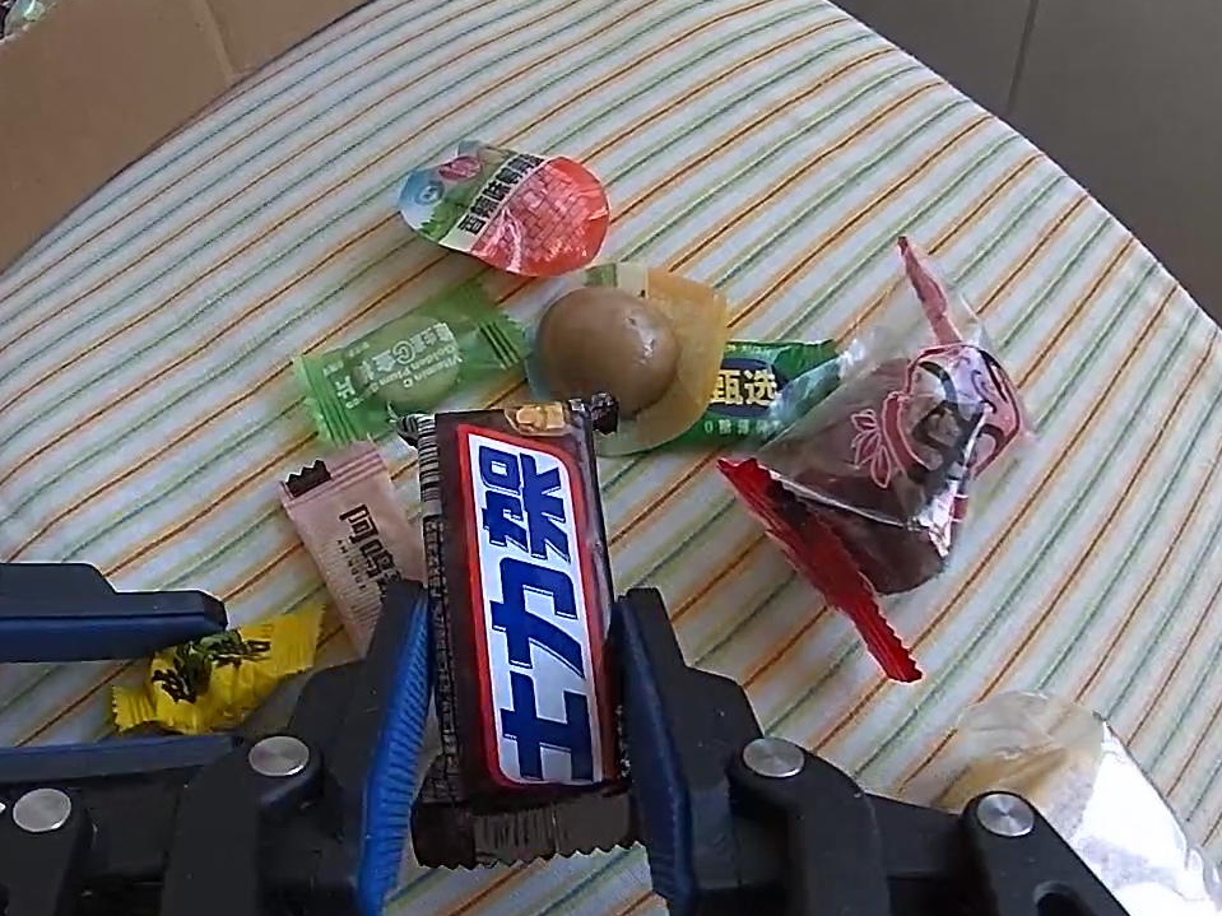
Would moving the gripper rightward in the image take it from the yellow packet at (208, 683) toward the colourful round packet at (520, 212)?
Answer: yes
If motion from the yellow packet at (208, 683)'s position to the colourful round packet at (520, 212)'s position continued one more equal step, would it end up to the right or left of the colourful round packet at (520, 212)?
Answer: right
